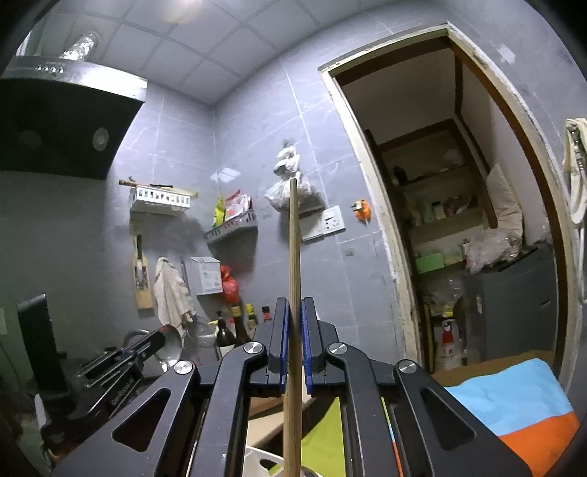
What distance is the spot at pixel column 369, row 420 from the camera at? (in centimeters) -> Close to 4.5 centimeters.
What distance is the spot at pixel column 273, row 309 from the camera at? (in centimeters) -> Close to 92.8 centimeters.
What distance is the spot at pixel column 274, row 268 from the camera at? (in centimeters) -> Close to 93.5 centimeters.
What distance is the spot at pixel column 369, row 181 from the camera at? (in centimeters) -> Close to 73.4 centimeters.
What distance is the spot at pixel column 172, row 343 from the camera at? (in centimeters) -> Close to 21.2 centimeters.
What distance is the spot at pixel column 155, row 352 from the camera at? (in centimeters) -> Close to 18.2 centimeters.
